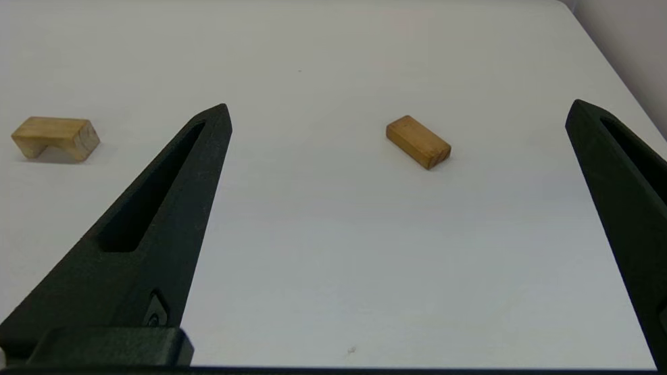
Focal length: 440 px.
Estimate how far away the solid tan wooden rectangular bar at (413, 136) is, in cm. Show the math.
True size ≈ 6.0 cm
Edges: (394, 121), (442, 160)
Size in the image = √((442 − 394)² + (160 − 121)²) = 62 px
Distance from the camera = focal length × true size ÷ size in the image = 440 × 6.0 ÷ 62 = 42.6 cm
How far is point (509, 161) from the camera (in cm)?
39.6
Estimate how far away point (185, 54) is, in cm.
55.4
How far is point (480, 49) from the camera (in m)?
0.558
